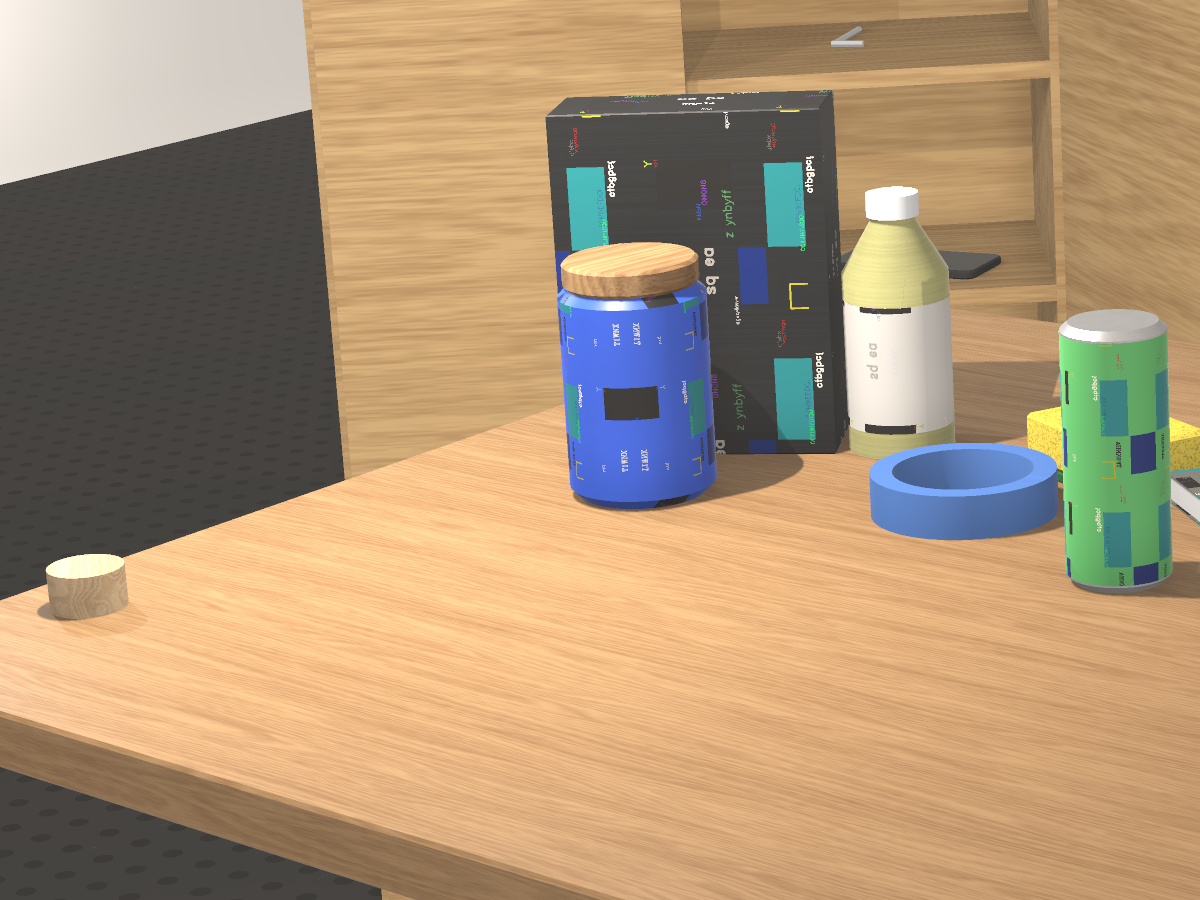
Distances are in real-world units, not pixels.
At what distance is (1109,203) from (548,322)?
520 millimetres

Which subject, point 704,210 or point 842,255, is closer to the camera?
point 704,210

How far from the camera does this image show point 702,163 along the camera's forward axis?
1967mm

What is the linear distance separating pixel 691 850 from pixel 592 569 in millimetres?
390

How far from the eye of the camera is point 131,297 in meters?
6.163

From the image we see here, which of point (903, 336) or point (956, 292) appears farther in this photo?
point (956, 292)

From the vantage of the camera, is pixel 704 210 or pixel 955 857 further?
pixel 704 210

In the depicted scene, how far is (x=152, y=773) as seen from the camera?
1.598m

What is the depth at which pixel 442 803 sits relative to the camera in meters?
1.519

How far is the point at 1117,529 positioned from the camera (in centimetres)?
171.8

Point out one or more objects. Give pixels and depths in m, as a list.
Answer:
- cylinder (87,586): 1.795 m
- box (742,234): 1.974 m

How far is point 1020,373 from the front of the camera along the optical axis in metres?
2.143

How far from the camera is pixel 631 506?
6.298 ft

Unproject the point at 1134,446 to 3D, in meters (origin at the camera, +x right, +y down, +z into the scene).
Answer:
(0.261, -0.002, 1.707)

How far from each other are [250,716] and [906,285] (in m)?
0.507

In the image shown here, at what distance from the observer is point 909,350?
77.27 inches

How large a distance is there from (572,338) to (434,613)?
0.210 m

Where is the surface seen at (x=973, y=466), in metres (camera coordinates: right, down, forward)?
(0.204, 0.009, 1.909)
